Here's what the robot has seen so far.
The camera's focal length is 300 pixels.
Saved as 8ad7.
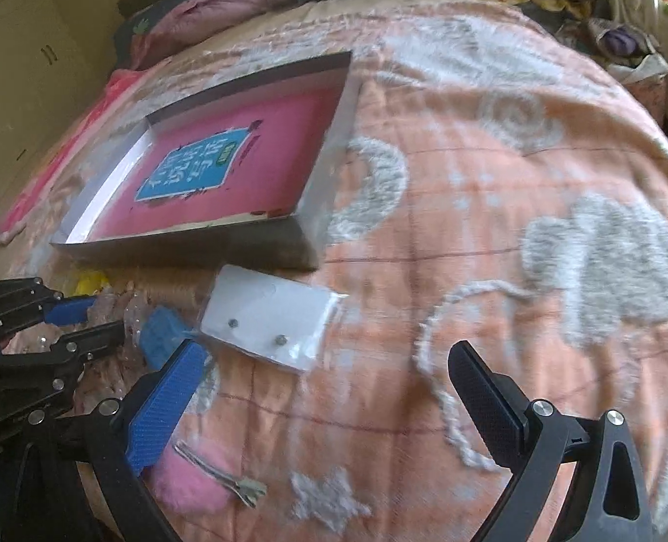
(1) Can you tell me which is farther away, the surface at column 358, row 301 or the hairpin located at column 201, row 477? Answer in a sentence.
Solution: The surface at column 358, row 301 sits farther back.
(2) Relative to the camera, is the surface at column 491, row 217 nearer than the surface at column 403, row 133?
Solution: Yep
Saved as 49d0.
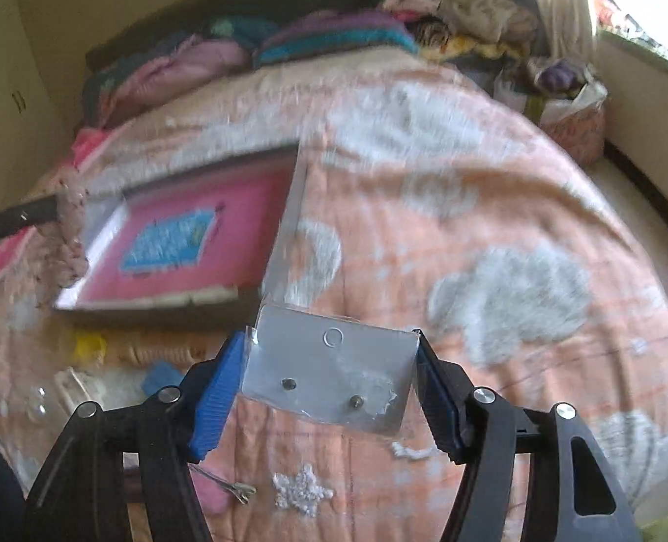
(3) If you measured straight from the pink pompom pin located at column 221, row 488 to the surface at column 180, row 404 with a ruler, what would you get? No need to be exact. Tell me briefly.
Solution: 5 in or so.
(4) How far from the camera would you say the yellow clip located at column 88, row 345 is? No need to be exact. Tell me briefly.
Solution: Somewhere near 8 in.
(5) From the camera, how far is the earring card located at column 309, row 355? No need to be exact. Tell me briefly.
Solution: 4 in, roughly.
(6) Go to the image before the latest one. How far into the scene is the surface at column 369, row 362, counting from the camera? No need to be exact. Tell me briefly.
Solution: Roughly 5 in.
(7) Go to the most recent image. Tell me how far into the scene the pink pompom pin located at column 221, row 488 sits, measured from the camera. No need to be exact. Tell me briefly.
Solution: Maybe 5 in.
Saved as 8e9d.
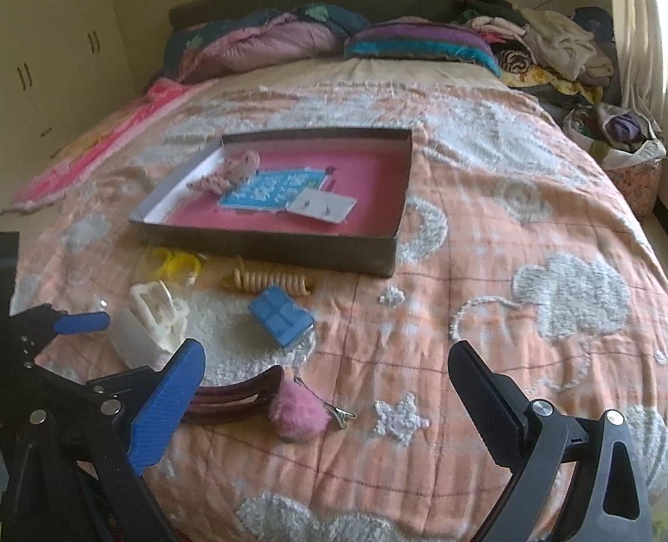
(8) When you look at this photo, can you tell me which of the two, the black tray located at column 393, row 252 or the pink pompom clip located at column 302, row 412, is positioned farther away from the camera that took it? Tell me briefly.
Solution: the black tray
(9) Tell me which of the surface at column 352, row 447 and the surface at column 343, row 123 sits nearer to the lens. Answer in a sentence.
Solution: The surface at column 352, row 447 is closer.
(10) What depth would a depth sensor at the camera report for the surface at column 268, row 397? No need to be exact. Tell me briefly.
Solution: 7 in, roughly.
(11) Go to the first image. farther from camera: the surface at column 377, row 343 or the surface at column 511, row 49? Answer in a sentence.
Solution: The surface at column 511, row 49 is the farther one.
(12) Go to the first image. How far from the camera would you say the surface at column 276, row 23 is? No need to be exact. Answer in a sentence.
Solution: Its depth is about 26 in.
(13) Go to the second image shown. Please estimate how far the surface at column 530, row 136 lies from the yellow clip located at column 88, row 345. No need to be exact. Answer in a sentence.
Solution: The distance is about 23 in.
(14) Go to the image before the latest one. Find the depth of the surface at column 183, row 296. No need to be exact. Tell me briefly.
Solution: Roughly 10 in.
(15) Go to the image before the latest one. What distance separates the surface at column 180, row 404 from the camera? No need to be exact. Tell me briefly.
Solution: Approximately 3 in.
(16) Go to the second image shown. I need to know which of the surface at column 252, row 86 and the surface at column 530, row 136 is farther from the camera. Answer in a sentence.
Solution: The surface at column 252, row 86, it's more distant.
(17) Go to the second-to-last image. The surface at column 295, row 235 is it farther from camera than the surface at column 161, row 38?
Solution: Nope
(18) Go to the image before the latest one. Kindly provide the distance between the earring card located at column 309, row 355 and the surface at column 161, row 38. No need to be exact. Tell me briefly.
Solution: About 92 in.
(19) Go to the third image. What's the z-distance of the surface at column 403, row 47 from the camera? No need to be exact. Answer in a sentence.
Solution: It's about 36 in away.
